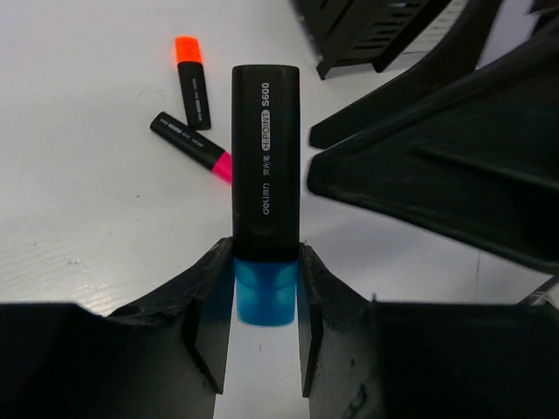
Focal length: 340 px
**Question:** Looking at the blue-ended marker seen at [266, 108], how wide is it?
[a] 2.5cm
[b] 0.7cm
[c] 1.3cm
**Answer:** a

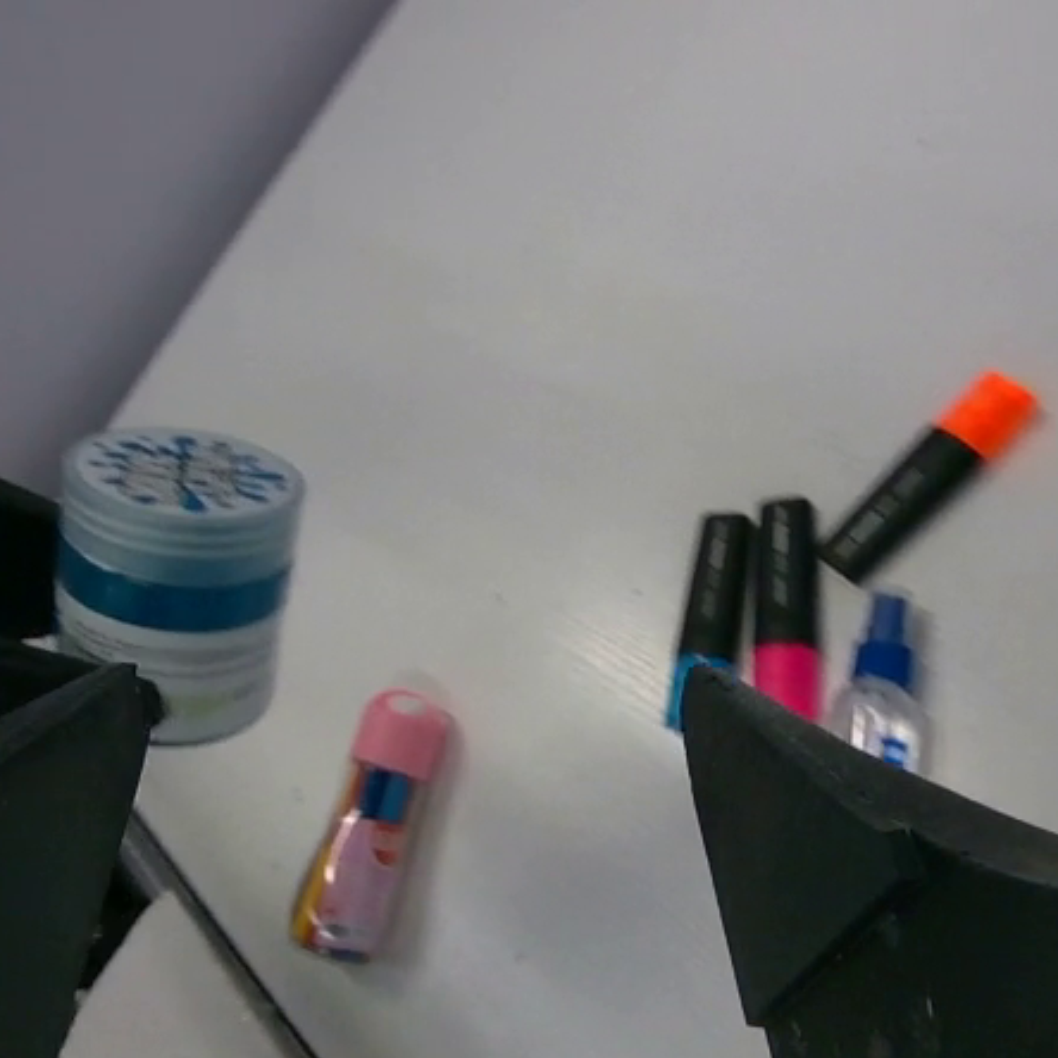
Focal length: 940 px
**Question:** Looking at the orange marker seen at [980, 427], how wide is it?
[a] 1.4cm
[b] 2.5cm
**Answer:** b

